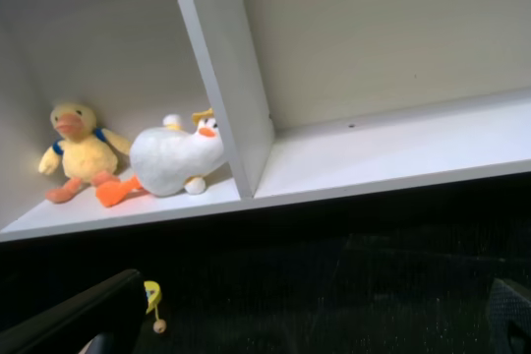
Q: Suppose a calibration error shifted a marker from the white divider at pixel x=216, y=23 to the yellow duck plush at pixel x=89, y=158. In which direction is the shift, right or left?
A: left
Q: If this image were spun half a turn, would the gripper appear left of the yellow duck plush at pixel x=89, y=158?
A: yes
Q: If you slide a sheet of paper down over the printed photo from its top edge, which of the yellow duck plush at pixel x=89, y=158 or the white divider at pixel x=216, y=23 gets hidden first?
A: the white divider
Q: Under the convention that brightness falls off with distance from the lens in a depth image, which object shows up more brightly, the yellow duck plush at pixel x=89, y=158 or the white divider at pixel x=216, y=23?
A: the white divider
